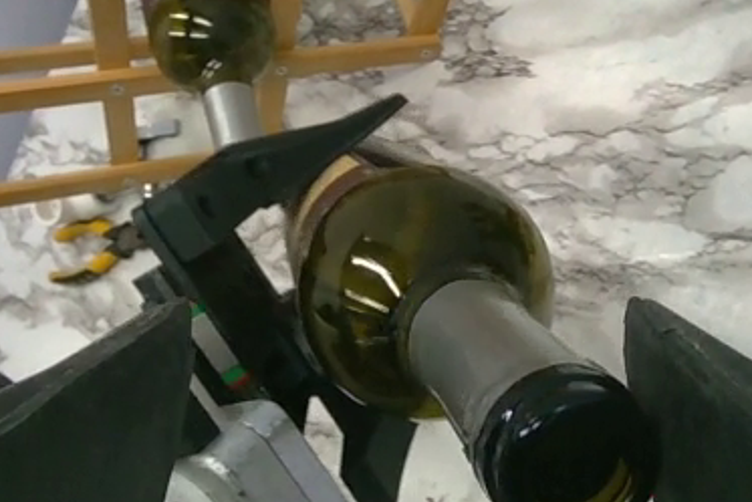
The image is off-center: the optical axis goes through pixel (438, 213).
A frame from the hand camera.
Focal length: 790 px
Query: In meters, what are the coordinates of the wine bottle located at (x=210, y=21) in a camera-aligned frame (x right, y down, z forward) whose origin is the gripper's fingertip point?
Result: (-0.123, -0.129, 0.300)
